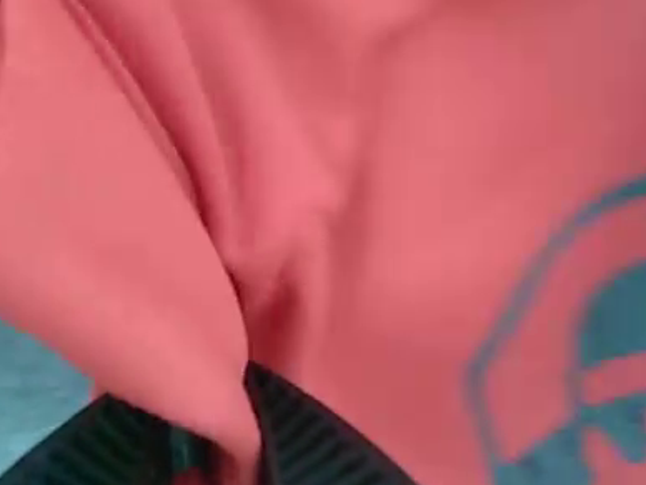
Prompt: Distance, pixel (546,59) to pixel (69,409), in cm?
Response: They're about 11.6 cm apart.

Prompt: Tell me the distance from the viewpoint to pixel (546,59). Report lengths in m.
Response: Around 0.139 m.

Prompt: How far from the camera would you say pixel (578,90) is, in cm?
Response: Maybe 14.1 cm.

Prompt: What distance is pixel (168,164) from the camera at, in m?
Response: Estimated at 0.124 m.

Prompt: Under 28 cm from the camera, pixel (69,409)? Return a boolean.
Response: true

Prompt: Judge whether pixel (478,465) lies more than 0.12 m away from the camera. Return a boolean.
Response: true

